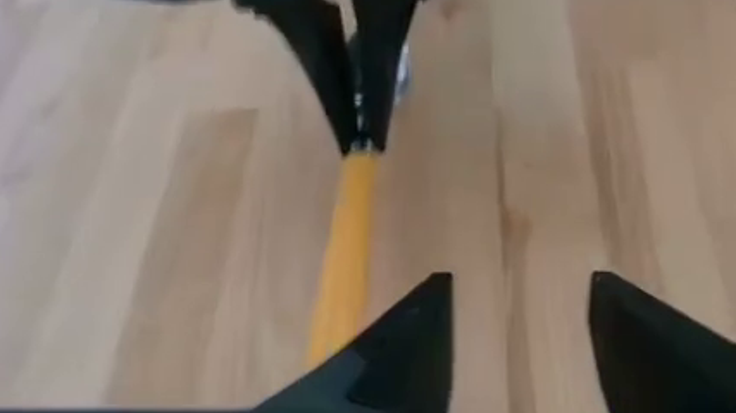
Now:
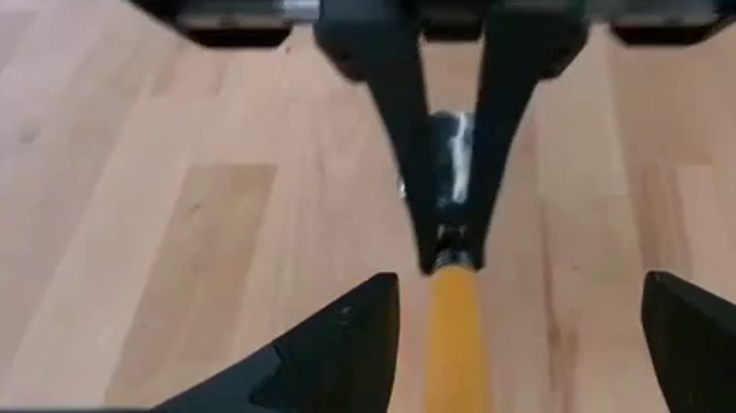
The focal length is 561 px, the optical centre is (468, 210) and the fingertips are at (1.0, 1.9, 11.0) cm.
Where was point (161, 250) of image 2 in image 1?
[164, 193]
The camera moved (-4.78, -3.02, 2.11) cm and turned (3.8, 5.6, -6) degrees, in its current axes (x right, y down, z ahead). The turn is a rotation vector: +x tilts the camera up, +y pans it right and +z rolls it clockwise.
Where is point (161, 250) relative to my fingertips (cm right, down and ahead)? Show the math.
Match in image 1: (164, 193)
Lens distortion: small
With the camera's turn undone = (164, 193) rotated by (-3.8, -5.6, 6) degrees = (91, 194)
Shift in x = 91 − 161 = -70 px
Pixels from centre = 91 − 468 = -377 px
Depth = (focal length × move right − pixels from centre × move ahead) / shift = (561 × (-4.78) − (-377) × 2.11) / (-70) = (-2681.58 − (-795.47)) / (-70) = -1886.11 / (-70) = 26.9 cm
Right of the camera ≈ -14.9 cm
Down from the camera ≈ 1.9 cm
Offset = (right, down, depth) − fingertips = (-14.9, 1.9, 26.9) − (1.0, 1.9, 11.0) = (-15.9, 0.0, 15.9) cm
Would the fingertips close on that exact spot? no
